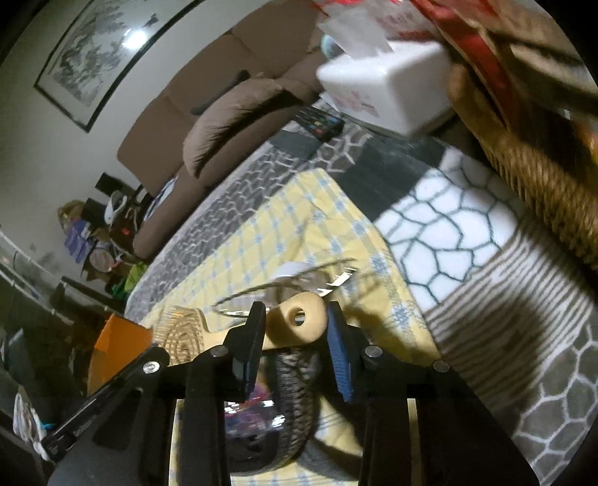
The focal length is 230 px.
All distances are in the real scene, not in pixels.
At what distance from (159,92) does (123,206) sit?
843mm

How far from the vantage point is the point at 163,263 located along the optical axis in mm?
532

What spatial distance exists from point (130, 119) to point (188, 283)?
1.638m

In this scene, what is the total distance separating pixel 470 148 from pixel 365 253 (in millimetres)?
147

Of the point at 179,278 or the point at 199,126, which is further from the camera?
the point at 199,126

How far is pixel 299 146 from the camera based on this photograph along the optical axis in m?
0.348

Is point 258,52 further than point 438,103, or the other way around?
point 258,52

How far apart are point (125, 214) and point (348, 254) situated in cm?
148.6

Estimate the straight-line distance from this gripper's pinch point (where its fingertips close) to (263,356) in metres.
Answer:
0.049

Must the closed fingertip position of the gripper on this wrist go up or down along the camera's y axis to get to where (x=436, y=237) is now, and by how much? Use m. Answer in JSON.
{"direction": "up", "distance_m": 0.045}

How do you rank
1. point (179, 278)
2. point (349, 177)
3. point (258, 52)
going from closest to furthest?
point (349, 177) → point (179, 278) → point (258, 52)

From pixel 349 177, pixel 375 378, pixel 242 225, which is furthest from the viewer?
pixel 242 225

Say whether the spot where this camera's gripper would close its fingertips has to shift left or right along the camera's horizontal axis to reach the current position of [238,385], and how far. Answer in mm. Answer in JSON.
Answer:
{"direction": "left", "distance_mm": 20}

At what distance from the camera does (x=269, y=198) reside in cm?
33.7

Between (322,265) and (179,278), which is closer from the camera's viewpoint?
(322,265)

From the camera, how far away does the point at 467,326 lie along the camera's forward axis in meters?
0.109

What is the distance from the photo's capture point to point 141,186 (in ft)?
4.674

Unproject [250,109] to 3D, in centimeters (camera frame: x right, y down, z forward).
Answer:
(-16.2, -52.3, 74.6)

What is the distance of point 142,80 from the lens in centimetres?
102.5

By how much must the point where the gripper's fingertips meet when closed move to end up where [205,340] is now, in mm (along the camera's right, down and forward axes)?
(-69, 34, 29)

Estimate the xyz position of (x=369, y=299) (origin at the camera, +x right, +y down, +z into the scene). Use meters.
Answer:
(0.056, 0.038, 0.161)

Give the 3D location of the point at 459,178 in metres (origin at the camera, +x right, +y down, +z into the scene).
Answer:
(0.143, -0.060, 0.154)

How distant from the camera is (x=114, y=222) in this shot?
108.4cm

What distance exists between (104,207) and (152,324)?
1737mm

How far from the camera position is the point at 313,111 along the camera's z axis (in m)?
0.381

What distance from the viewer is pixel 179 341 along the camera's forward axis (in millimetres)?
182

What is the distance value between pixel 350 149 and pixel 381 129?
5.1 centimetres
